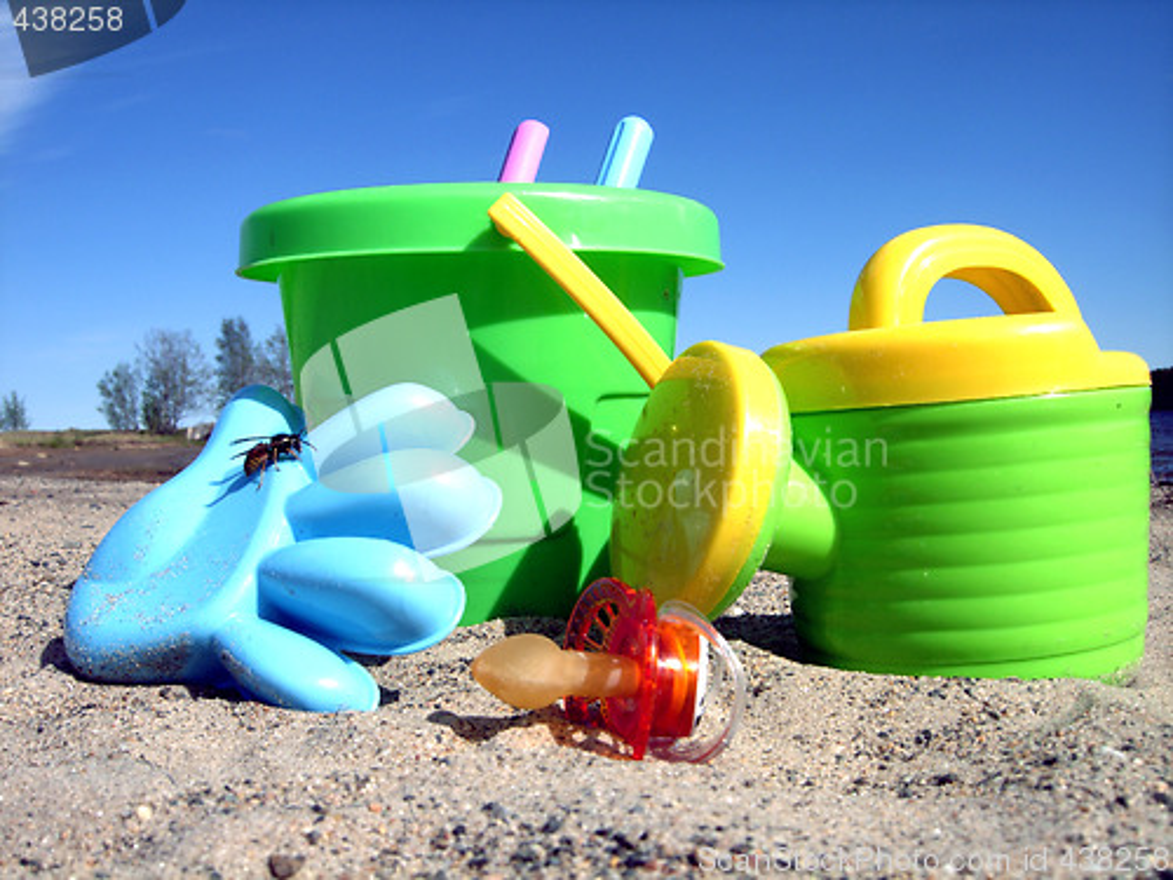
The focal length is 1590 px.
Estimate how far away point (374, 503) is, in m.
0.44
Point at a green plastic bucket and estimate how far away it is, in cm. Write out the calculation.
Location: (489, 348)
Opposite edges: (338, 193), (611, 498)
Apparent size = sqrt((611 - 338)^2 + (498 - 193)^2) = 409 px
Real size ≈ 12.5 cm
Depth = focal length * real size / apparent size = 1590 * 12.5 / 409 = 48.6 cm
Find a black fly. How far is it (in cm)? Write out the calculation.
Location: (270, 451)
Opposite edges: (245, 463), (306, 440)
Apparent size = sqrt((306 - 245)^2 + (463 - 440)^2) = 65 px
Real size ≈ 1.9 cm
Depth = focal length * real size / apparent size = 1590 * 1.9 / 65 = 46.5 cm
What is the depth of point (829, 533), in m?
0.44
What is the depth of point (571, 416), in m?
0.49
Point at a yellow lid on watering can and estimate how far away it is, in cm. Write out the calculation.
Location: (951, 346)
Opposite edges: (763, 355), (1134, 355)
Apparent size = 1134 - 763 = 371 px
Real size ≈ 10.0 cm
Depth = focal length * real size / apparent size = 1590 * 10.0 / 371 = 42.9 cm
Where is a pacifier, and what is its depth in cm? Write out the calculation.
Location: (627, 674)
Opposite edges: (484, 651), (744, 695)
Apparent size = sqrt((744 - 484)^2 + (695 - 651)^2) = 264 px
Real size ≈ 6.4 cm
Depth = focal length * real size / apparent size = 1590 * 6.4 / 264 = 38.5 cm
